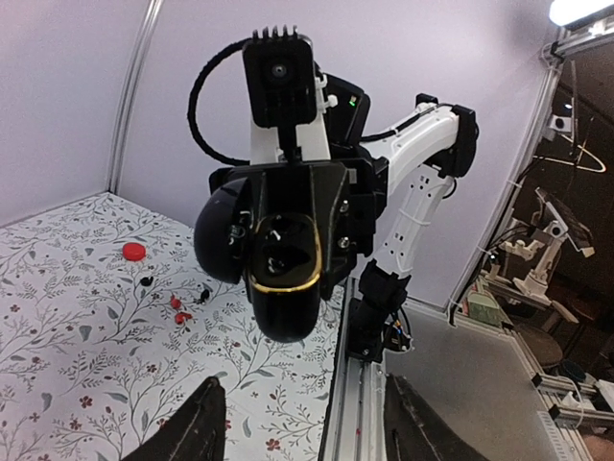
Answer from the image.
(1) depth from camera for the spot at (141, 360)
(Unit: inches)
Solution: 14.8 in
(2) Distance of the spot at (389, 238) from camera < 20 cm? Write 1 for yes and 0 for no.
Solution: 0
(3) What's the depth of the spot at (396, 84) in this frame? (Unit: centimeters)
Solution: 67.5 cm
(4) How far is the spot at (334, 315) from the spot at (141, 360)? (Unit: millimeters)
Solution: 388 mm
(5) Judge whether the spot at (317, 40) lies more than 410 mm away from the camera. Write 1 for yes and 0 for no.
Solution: 1
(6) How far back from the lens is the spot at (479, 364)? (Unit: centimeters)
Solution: 61.2 cm
